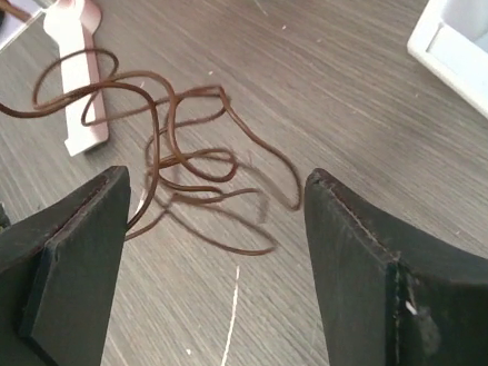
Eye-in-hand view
The white bin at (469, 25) sits on which side of the fingers, left or right?
[A] right
[B] left

[A]

How far forward along the gripper's axis does the white bin sit relative to the gripper's fingertips?
[A] 8 cm
[B] 16 cm
[C] 32 cm

[B]

